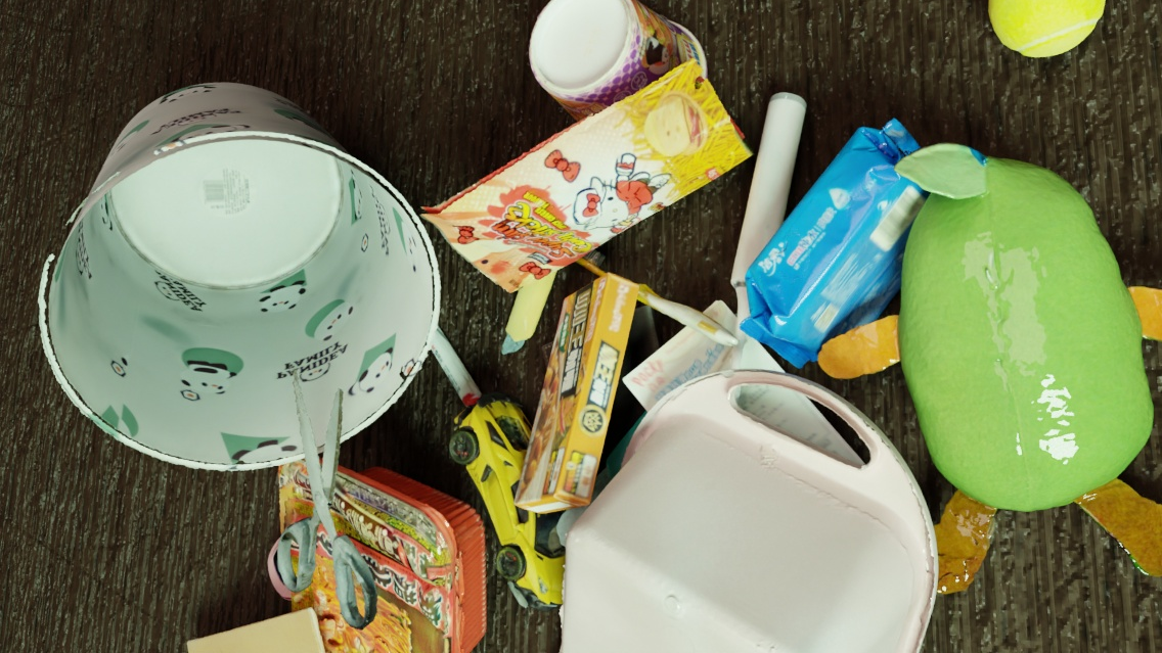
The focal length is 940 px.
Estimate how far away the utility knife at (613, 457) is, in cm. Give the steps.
Edges: (735, 331), (547, 540)
Real size across the line of sight ≈ 18.9 cm
Size in pixels = √((735 - 547)² + (540 - 331)²) = 281 px
Distance = focal length · real size / size in pixels = 940 · 18.9 / 281 = 63.2 cm
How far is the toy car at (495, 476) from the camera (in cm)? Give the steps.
Edges: (474, 403), (557, 606)
Real size across the line of sight ≈ 15.4 cm
Size in pixels = √((557 - 474)² + (606 - 403)²) = 219 px
Distance = focal length · real size / size in pixels = 940 · 15.4 / 219 = 66.1 cm
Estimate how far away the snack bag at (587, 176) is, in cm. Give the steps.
Edges: (460, 254), (723, 105)
Real size across the line of sight ≈ 20.7 cm
Size in pixels = √((723 - 460)² + (254 - 105)²) = 302 px
Distance = focal length · real size / size in pixels = 940 · 20.7 / 302 = 64.4 cm
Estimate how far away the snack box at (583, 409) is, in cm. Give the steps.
Edges: (607, 274), (550, 512)
Real size across the line of sight ≈ 16.3 cm
Size in pixels = √((607 - 550)² + (512 - 274)²) = 245 px
Distance = focal length · real size / size in pixels = 940 · 16.3 / 245 = 62.5 cm
